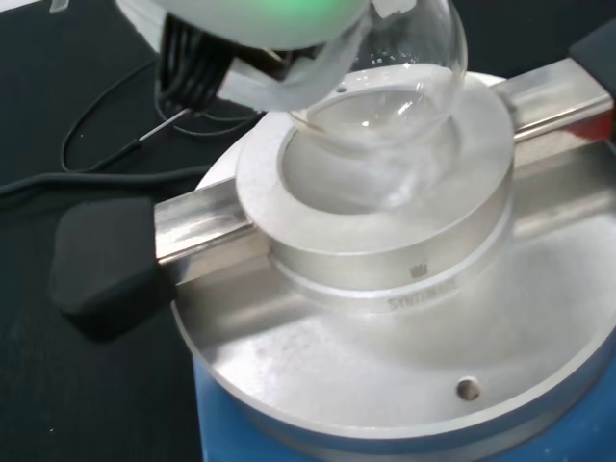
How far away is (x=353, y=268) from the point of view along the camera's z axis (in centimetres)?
15.0

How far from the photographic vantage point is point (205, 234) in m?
0.169

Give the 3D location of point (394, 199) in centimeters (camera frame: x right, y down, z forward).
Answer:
(2.3, -0.9, 16.2)

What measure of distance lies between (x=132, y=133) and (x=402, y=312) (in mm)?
332

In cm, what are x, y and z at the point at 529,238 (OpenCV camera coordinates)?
(6.2, 0.2, 16.8)

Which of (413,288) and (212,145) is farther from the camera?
(212,145)

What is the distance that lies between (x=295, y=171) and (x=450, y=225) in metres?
0.052

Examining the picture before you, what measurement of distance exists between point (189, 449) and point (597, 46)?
8.47 inches

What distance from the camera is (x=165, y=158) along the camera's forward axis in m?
0.408

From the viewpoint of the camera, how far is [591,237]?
0.164 m

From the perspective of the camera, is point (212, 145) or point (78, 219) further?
point (212, 145)

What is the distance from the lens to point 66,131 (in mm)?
463

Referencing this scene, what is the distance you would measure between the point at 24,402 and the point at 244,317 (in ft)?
0.580

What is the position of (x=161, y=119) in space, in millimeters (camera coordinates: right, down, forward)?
(-111, -84, 439)

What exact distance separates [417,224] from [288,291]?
48mm

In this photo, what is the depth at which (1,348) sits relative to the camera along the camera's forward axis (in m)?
0.316

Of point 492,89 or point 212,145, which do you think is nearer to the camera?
point 492,89

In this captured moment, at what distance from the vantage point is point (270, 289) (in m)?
0.177

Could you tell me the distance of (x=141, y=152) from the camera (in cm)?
41.9

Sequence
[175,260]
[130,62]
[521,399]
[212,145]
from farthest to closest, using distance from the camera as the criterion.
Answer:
1. [130,62]
2. [212,145]
3. [175,260]
4. [521,399]

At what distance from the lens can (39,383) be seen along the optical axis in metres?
0.294

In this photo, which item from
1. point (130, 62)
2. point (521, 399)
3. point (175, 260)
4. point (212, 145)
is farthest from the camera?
point (130, 62)

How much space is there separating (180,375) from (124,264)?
0.128m
